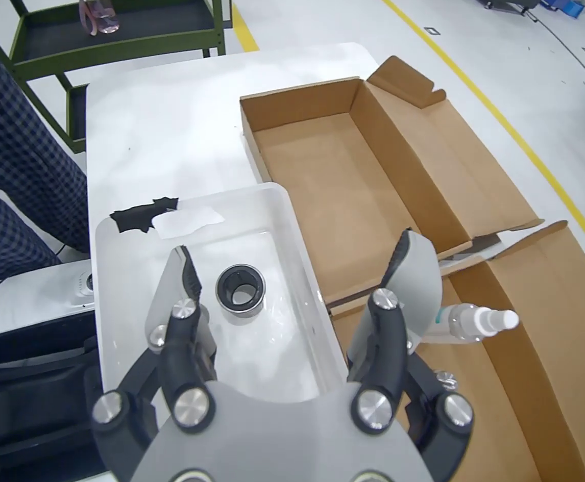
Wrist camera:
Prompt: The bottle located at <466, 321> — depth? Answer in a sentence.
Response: The camera is 22.1 cm from the bottle located at <466, 321>.

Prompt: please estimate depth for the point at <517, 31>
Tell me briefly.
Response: 216.2 cm.

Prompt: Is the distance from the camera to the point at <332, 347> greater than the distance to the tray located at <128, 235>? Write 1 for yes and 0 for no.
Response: 0

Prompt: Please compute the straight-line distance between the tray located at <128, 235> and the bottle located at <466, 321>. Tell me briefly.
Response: Estimated: 35.9 cm.

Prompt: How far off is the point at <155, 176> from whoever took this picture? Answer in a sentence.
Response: Its depth is about 37.7 cm.

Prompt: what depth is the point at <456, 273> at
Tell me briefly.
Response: About 33.5 cm from the camera.

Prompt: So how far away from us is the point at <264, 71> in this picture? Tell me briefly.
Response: 48.7 cm or so.

